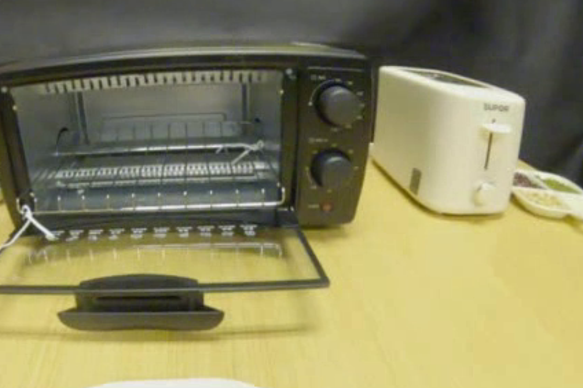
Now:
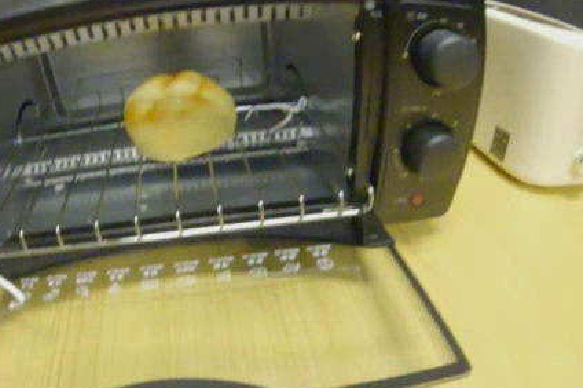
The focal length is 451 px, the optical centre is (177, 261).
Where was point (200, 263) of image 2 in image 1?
[171, 233]
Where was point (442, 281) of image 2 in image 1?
[345, 271]
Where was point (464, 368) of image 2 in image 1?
[327, 285]
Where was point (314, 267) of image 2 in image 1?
[246, 241]
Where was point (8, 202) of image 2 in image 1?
[43, 195]
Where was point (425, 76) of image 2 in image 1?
[324, 117]
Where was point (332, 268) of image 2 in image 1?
[258, 242]
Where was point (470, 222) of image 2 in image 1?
[379, 234]
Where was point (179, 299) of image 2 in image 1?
[154, 259]
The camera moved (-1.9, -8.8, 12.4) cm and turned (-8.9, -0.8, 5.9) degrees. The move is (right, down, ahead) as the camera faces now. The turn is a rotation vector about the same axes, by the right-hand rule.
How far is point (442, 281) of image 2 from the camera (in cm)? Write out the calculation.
In image 1: (345, 271)
Lens distortion: too large to triangulate
Depth: about 25.2 cm
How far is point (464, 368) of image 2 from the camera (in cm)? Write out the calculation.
In image 1: (327, 285)
Lens distortion: too large to triangulate
Depth: about 15.8 cm
